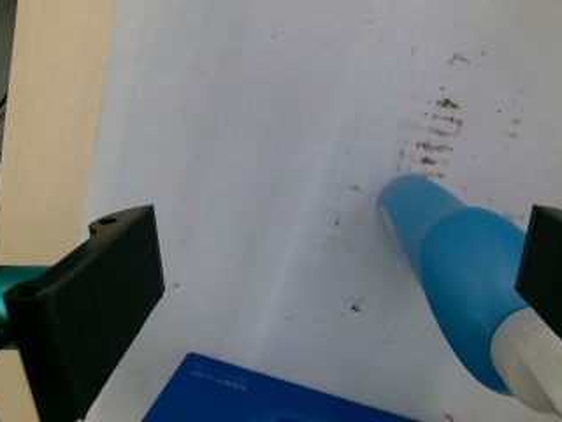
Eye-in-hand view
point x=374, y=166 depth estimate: 30.0 centimeters.
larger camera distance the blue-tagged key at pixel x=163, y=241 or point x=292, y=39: No blue-tagged key in view.
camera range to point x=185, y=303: 34.2 centimeters.
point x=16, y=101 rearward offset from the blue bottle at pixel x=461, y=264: 19.3 centimeters.
